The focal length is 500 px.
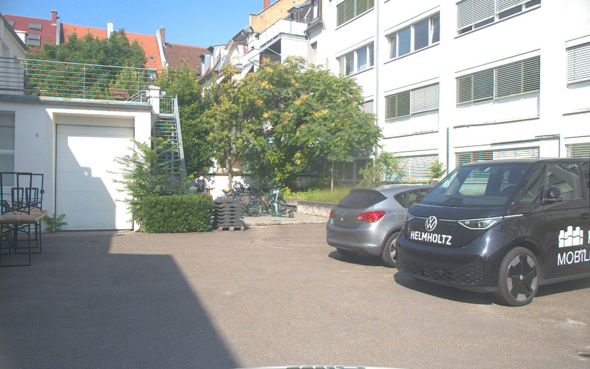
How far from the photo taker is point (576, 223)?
687 cm

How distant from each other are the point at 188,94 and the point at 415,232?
2268 cm

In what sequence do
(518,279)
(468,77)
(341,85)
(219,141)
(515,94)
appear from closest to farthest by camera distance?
(518,279) < (515,94) < (468,77) < (219,141) < (341,85)

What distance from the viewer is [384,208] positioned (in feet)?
30.0

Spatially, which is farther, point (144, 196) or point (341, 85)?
point (341, 85)

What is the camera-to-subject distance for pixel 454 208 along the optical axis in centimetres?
683

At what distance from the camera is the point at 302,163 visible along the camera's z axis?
24.7 metres

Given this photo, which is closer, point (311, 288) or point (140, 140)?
point (311, 288)

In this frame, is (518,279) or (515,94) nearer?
(518,279)

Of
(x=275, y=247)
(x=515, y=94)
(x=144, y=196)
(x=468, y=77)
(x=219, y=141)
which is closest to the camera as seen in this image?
(x=275, y=247)

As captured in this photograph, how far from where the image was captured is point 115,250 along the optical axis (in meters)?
10.8

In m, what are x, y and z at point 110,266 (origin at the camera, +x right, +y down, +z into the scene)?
(-3.41, 1.45, 8.92)

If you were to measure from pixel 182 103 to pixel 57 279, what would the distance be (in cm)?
2187

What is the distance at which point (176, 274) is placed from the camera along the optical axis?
8063 mm

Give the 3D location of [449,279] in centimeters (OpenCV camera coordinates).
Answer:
(201, 125, 668)

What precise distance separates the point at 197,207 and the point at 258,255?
5.15 meters

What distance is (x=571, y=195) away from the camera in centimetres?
739

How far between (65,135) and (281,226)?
25.4 ft

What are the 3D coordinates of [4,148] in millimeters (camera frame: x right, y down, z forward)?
(-9414, -1013, 15789)

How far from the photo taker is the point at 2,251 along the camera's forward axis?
10.4m

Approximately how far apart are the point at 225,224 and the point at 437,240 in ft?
32.7

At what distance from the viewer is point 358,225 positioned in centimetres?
923

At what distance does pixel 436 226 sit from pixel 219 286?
3177mm
